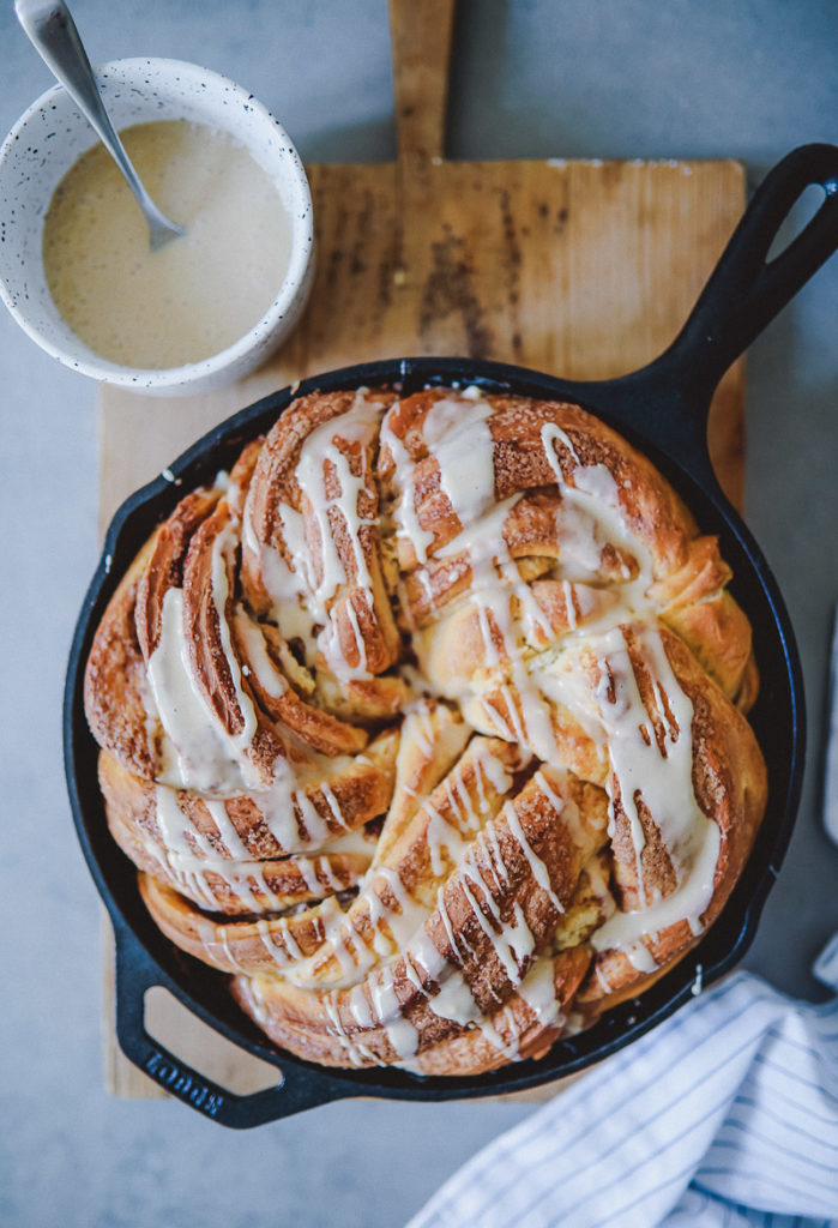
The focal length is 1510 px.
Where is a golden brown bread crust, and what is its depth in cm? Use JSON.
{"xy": [428, 727], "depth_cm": 54.6}
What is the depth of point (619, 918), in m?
0.549
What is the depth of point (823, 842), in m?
0.662
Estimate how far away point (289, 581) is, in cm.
54.2
